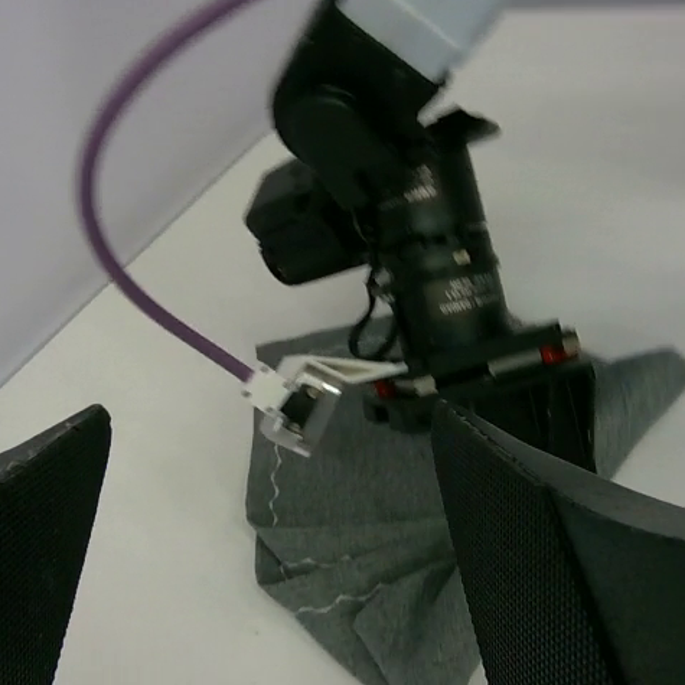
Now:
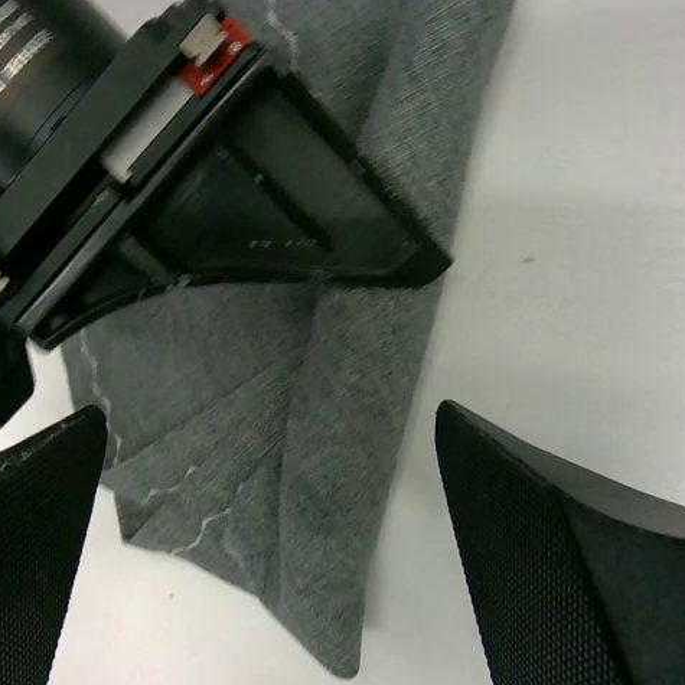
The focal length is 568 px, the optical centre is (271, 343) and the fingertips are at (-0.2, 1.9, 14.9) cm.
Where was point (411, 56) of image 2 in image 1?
[627, 400]
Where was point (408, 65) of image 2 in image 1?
[625, 403]
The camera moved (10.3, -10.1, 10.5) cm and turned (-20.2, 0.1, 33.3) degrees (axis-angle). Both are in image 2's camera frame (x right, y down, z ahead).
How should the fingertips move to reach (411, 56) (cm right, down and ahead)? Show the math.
Same point in image 1: (627, 400)
Lens distortion: small
With the camera's turn undone = (627, 400) rotated by (20.2, -0.1, -33.3) degrees = (569, -21)
Disparity in x = 569 - 411 = 158 px
Pixels from centre = 569 - 271 = 298 px
Depth = (focal length × move right - pixels from centre × move ahead) / disparity = (568 × 10.3 - 298 × 10.5) / 158 = (5850.4 - 3129) / 158 = 2721.4 / 158 = 17.2 cm
Right of the camera = (x - centre x) × depth / focal length = (411 - 271) × 17.2 / 568 = 4.2 cm
Down from the camera = (y - centre y) × depth / focal length = (56 - 343) × 17.2 / 568 = -8.7 cm
From the fingertips = (right, down, depth) - fingertips = (4.2, -8.7, 17.2) - (-0.2, 1.9, 14.9) = (4.4, -10.6, 2.3) cm
Between the fingers? no
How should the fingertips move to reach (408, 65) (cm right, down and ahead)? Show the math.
Same point in image 1: (625, 403)
Lens distortion: small
With the camera's turn undone = (625, 403) rotated by (20.2, -0.1, -33.3) degrees = (568, -16)
Disparity in x = 568 - 408 = 160 px
Pixels from centre = 568 - 271 = 297 px
Depth = (focal length × move right - pixels from centre × move ahead) / disparity = (568 × 10.3 - 297 × 10.5) / 160 = (5850.4 - 3118.5) / 160 = 2731.9 / 160 = 17.1 cm
Right of the camera ≈ 4.2 cm
Down from the camera ≈ -8.5 cm
From the fingertips = (right, down, depth) - fingertips = (4.2, -8.5, 17.1) - (-0.2, 1.9, 14.9) = (4.4, -10.4, 2.2) cm
Between the fingers? no
